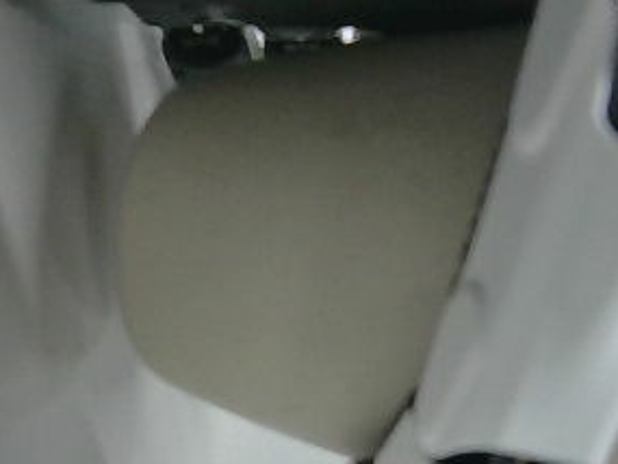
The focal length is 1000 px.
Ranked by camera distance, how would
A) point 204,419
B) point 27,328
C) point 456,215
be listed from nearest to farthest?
point 456,215, point 27,328, point 204,419

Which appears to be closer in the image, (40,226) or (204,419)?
(40,226)

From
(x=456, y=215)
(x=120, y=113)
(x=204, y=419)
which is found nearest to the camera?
(x=456, y=215)

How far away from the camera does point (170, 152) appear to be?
122 mm

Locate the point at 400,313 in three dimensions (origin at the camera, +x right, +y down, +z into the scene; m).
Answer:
(0.009, 0.009, 0.105)

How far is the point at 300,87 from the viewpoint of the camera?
0.118 meters

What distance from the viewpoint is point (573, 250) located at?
0.258 ft

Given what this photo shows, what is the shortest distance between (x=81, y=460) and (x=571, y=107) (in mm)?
107

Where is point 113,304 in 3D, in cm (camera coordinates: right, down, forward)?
(-3.5, 1.3, 17.7)

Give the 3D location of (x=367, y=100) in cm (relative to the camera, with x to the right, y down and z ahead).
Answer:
(0.6, -1.4, 11.2)

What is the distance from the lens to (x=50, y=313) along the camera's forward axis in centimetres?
15.2

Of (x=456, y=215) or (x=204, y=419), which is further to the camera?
(x=204, y=419)

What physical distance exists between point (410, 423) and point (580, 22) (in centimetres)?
4.2

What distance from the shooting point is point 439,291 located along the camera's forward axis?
0.103 metres

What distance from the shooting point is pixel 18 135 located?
14.7 centimetres

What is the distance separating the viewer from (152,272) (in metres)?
0.122

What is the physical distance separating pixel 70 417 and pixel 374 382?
2.58 inches

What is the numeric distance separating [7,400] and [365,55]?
0.221 feet

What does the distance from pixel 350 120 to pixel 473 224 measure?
0.073 ft

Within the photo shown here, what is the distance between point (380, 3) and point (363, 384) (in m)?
0.040

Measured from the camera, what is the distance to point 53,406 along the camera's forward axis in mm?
149

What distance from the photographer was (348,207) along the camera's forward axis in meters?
0.108

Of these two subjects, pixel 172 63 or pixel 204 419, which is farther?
pixel 204 419
